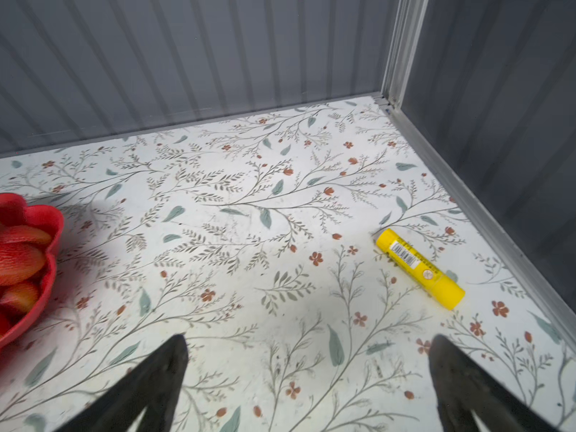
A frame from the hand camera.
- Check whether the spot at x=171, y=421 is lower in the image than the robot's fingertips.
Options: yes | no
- yes
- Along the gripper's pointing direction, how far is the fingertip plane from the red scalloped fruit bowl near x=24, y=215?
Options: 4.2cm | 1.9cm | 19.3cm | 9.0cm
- 19.3cm
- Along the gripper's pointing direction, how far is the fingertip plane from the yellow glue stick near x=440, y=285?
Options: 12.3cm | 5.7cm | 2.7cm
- 12.3cm
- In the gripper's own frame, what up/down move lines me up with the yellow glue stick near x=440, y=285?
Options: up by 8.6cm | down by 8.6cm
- down by 8.6cm
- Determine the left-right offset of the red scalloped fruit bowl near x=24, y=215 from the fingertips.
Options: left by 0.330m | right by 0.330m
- left by 0.330m
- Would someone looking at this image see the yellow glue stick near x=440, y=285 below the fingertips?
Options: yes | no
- no
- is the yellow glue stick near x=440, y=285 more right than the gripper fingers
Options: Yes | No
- Yes
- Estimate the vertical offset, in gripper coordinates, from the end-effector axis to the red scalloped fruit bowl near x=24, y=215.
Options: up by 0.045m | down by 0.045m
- down by 0.045m
